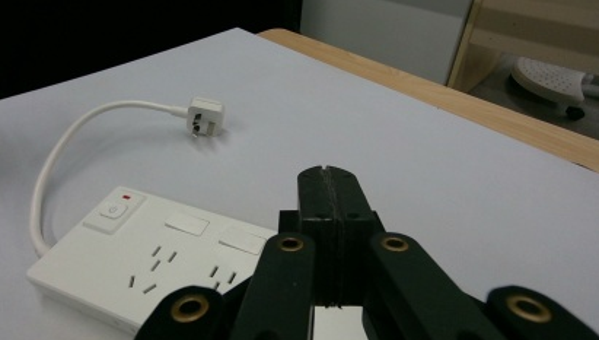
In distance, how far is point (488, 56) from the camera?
1521 millimetres

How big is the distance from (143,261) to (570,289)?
27.7 centimetres

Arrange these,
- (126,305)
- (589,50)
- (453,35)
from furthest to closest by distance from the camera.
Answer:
(453,35)
(589,50)
(126,305)

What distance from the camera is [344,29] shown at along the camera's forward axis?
1537 millimetres

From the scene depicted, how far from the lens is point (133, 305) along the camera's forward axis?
0.180 m

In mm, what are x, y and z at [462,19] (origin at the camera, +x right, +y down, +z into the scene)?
(623, -573, 1209)

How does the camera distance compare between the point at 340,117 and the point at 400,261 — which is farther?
the point at 340,117

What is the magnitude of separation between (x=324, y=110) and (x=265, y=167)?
0.116 metres

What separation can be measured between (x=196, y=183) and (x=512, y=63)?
1967 mm

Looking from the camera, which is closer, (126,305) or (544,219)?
(126,305)

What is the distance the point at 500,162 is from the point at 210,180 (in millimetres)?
272

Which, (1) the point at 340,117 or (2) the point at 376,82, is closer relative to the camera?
(1) the point at 340,117

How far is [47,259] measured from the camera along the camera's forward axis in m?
0.203

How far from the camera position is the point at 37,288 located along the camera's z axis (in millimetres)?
201

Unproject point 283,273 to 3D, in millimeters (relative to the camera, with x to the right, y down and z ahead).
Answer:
(-3, 20, 61)

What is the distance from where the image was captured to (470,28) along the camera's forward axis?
1.211 m

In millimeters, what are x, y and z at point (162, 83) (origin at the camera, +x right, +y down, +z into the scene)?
(-187, -118, 431)

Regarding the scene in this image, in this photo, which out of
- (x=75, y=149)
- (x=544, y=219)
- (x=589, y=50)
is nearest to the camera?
(x=544, y=219)

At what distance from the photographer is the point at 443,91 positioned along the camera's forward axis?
1.442 ft

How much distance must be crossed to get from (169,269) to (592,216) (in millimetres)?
318

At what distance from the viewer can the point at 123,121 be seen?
365 mm

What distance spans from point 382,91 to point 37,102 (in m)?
0.439

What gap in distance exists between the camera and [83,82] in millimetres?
437
